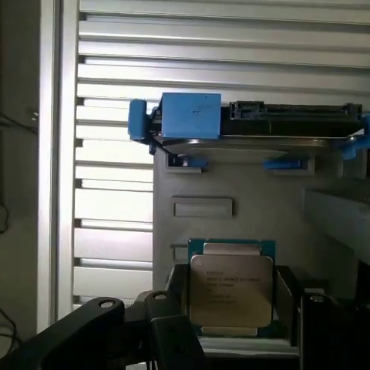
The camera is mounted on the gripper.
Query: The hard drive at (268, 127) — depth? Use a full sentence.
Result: Seen from the camera, the hard drive at (268, 127) lies at a depth of 0.136 meters.
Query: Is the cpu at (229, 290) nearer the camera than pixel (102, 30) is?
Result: Yep.
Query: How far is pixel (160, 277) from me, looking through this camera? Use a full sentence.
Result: Along the camera's viewing axis, pixel (160, 277) is 0.295 meters out.
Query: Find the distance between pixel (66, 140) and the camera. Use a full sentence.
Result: Measured from the camera, pixel (66, 140) is 0.305 meters away.
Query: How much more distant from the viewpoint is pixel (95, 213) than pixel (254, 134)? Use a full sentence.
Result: Subtracting the depth of pixel (254, 134) from that of pixel (95, 213) gives 0.169 meters.
